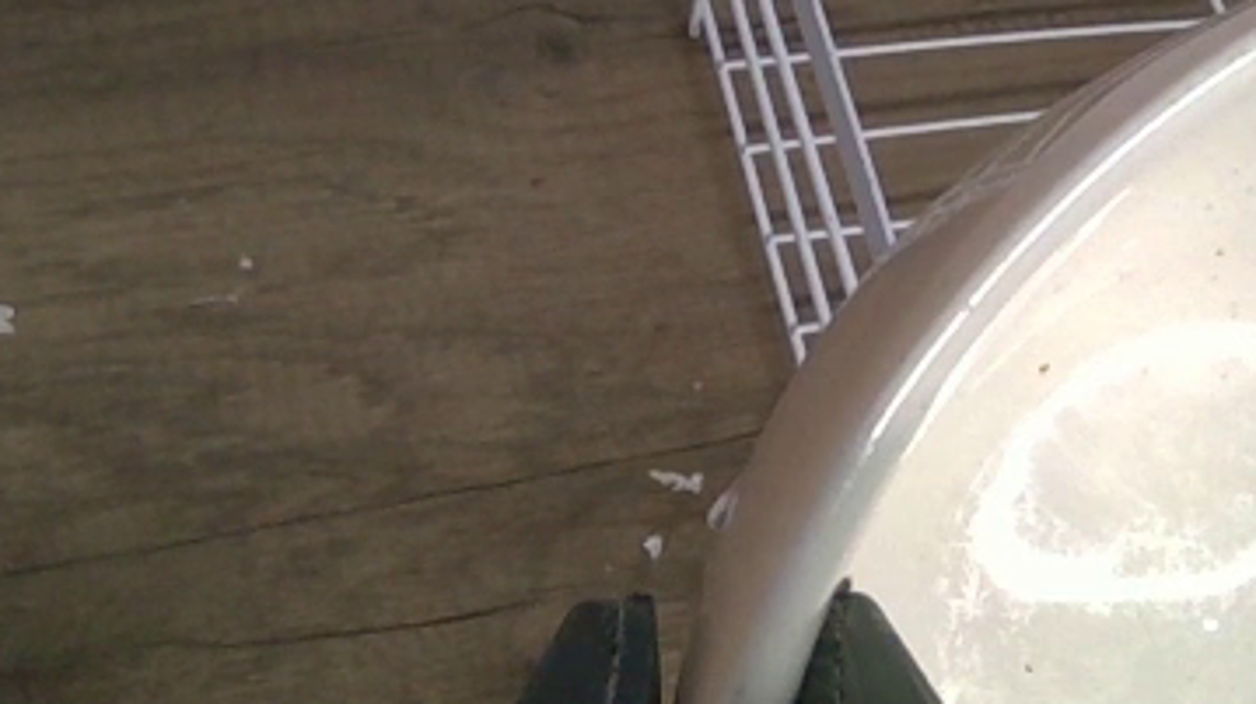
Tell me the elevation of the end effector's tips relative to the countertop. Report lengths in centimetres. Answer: around 26.7 cm
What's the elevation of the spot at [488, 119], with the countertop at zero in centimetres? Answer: around 0.0 cm
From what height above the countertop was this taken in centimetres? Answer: around 36.4 cm
